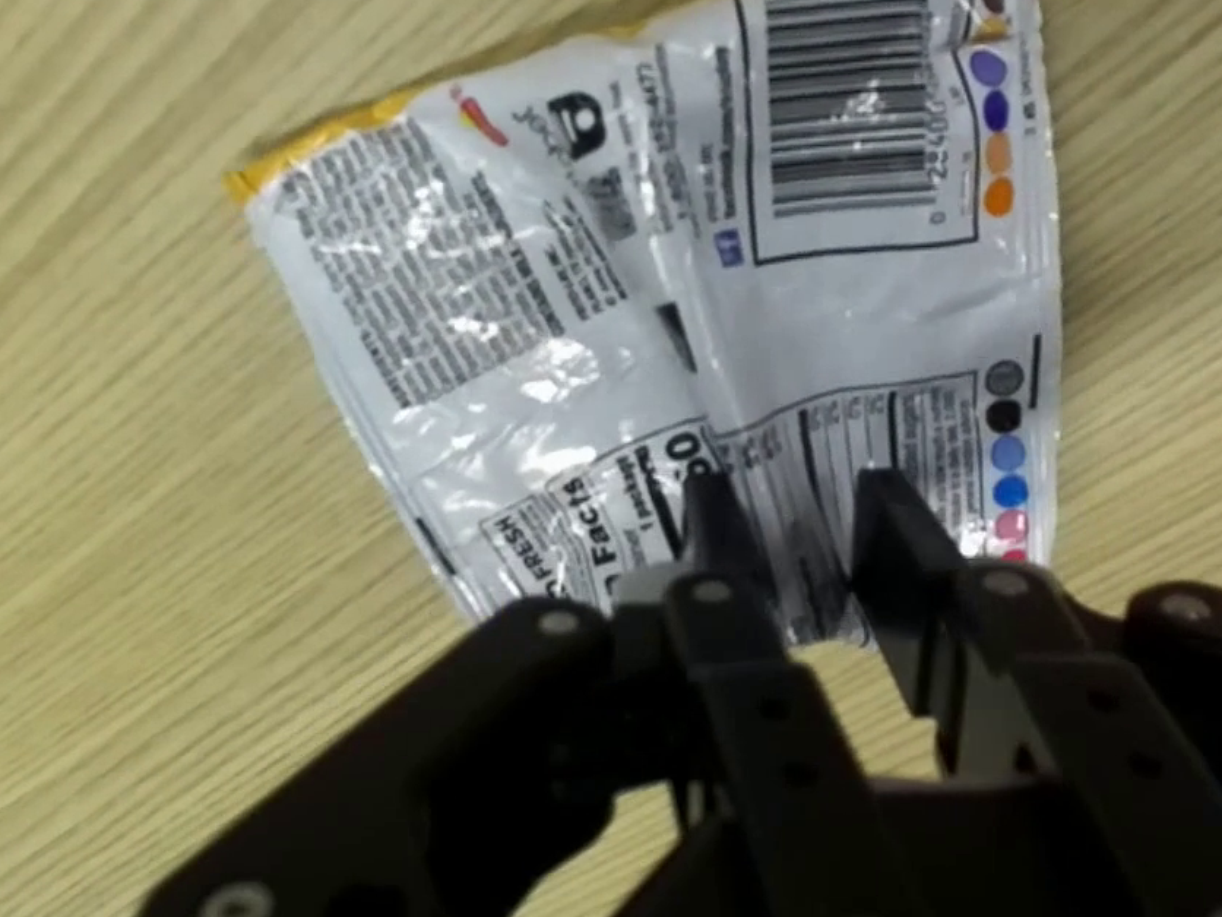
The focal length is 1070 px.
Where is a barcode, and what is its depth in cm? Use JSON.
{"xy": [851, 94], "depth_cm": 16.2}
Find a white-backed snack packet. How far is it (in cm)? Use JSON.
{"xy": [578, 340], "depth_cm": 17.5}
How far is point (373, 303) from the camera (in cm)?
17.6
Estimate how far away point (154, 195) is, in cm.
18.9
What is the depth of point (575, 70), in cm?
16.3
